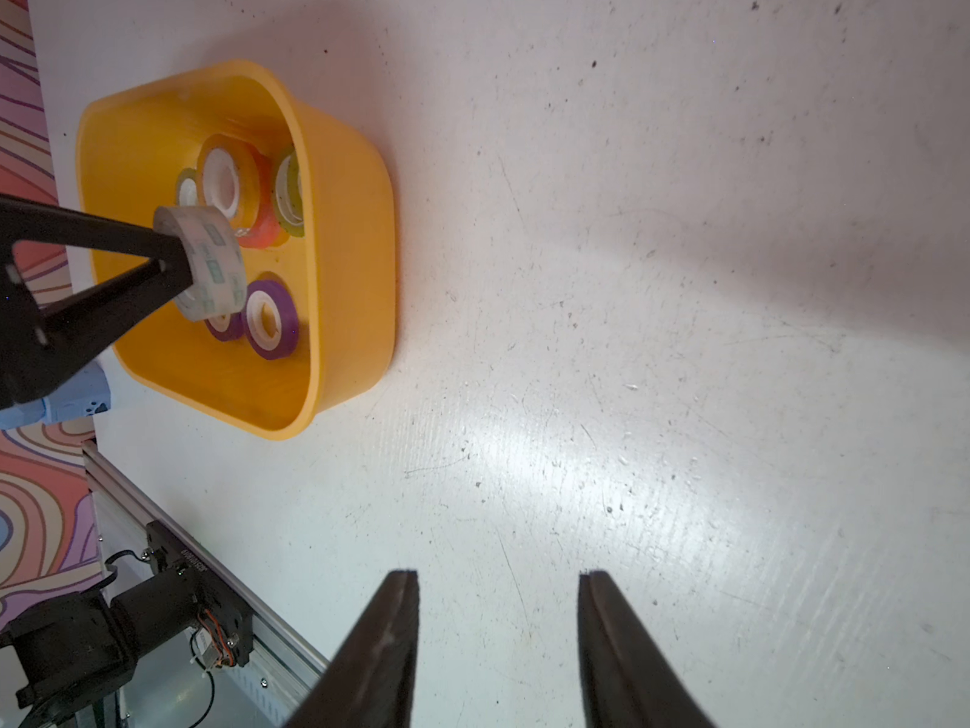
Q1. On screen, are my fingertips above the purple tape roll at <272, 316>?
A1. no

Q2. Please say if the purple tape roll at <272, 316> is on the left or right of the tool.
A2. left

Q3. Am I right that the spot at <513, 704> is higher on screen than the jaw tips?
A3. no

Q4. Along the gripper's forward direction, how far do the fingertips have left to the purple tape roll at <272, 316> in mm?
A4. 217

